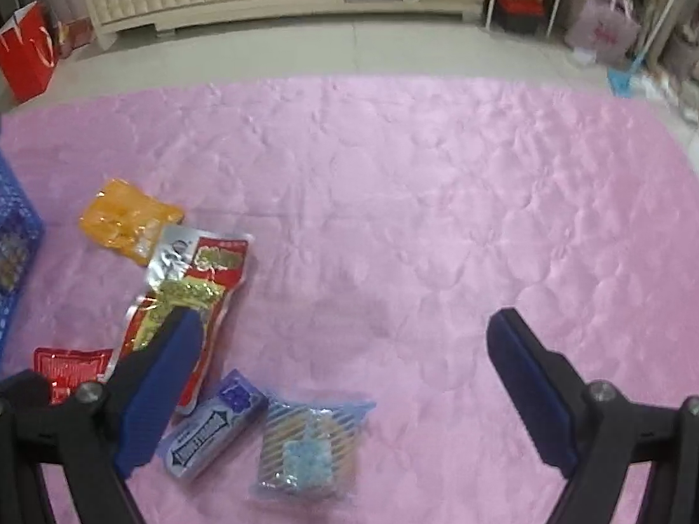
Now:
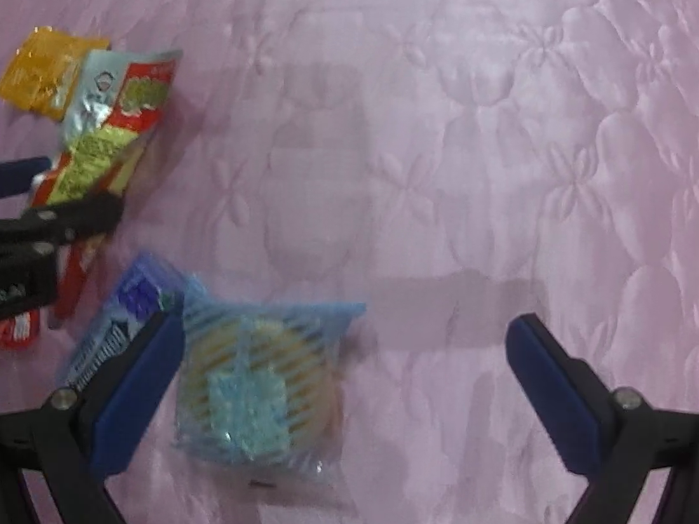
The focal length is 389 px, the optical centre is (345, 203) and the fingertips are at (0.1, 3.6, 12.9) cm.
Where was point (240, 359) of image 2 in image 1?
[307, 430]
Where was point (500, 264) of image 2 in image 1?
[451, 381]
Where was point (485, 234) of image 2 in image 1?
[442, 366]
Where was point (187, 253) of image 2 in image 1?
[259, 372]
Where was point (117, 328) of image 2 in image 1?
[217, 416]
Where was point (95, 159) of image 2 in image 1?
[182, 298]
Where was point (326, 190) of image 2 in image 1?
[347, 341]
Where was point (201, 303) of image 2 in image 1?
[278, 401]
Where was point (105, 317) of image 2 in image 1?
[208, 408]
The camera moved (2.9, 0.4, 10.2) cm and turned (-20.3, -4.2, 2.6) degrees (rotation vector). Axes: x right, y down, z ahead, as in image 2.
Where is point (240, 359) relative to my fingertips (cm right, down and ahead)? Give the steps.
In image 1: (307, 430)
Lens distortion: large, but it has little effect on this depth
With the camera's turn undone = (307, 430) rotated by (20.3, 4.2, -2.6) degrees = (345, 272)
Shift in x = 345 - 240 = 105 px
Pixels from centre = 345 - 345 = 0 px
Depth = (focal length · move right - pixels from centre · move ahead) / shift = (389 · 2.9 - 0 · 10.2) / 105 = (1128.1 - 0) / 105 = 1128.1 / 105 = 10.7 cm
Right of the camera ≈ -3.2 cm
Down from the camera ≈ 4.7 cm
From the fingertips = (right, down, depth) - fingertips = (-3.2, 4.7, 10.7) - (0.1, 3.6, 12.9) = (-3.3, 1.1, -2.2) cm
Between the fingers? maybe
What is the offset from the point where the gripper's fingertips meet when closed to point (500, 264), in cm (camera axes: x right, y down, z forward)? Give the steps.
In image 1: (451, 381)
Lens distortion: too large to triangulate
Depth by eye ≈ 12.8 cm
Right of the camera ≈ 5.4 cm
Down from the camera ≈ 2.2 cm
From the fingertips = (right, down, depth) - fingertips = (5.4, 2.2, 12.8) - (0.1, 3.6, 12.9) = (5.3, -1.4, -0.1) cm
Between the fingers? no
